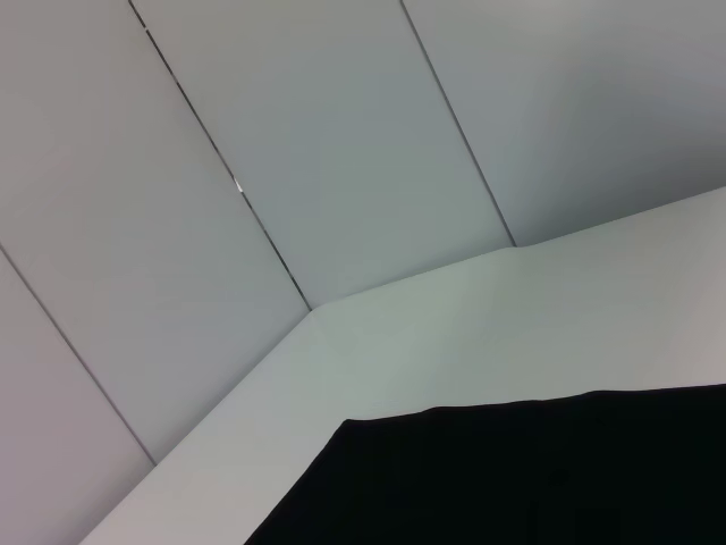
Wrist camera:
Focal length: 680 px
line length the panelled grey wall at 285,147 to the spot at pixel 258,293	23.8 cm.
3D dist the table at 455,329 to the spot at pixel 82,466	49.4 cm.
the table at 455,329 z distance from camera	80.8 cm.
lens-to-panelled grey wall at 285,147 distance	102.7 cm.
closest between the spot at pixel 82,466 and the spot at pixel 258,293	The spot at pixel 82,466.
distance camera to the spot at pixel 64,259	88.3 cm.
sensor-to-spot at pixel 494,200 distance	93.9 cm.
